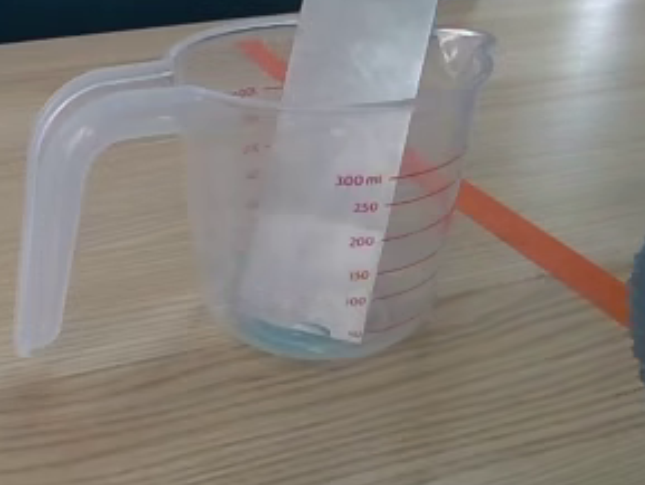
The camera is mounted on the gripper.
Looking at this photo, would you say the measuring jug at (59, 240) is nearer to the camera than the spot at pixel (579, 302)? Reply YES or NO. YES
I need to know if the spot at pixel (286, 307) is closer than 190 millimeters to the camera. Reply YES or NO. NO
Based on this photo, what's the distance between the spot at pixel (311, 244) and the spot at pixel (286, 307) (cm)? 2.5 centimeters
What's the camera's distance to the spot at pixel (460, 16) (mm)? 686 millimeters
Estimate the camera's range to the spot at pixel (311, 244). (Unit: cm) 24.1 centimeters
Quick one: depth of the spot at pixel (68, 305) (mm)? 296 millimeters
